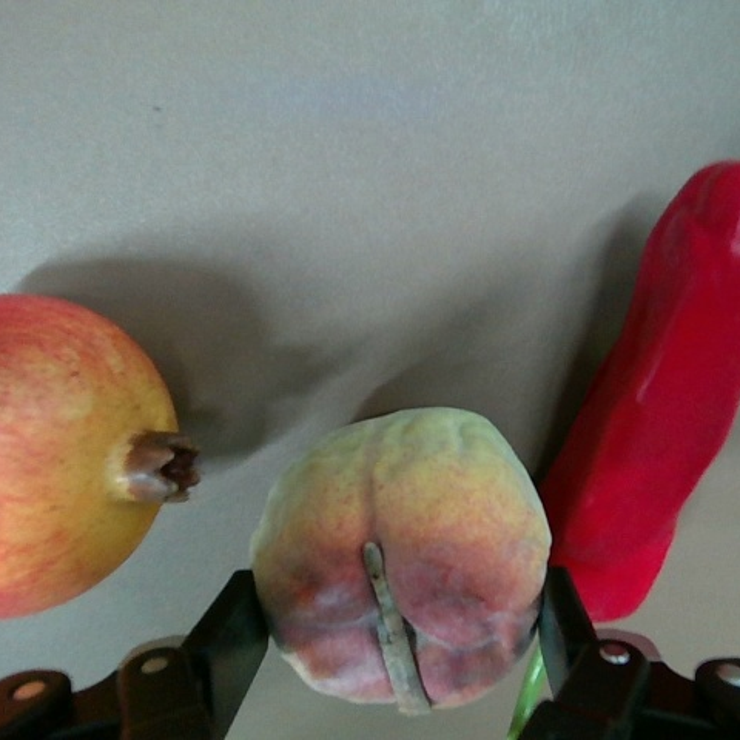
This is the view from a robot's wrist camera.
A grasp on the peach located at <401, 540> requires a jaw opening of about 0.068m.
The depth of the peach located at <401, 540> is 0.127m.
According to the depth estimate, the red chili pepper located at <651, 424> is 0.142m from the camera.
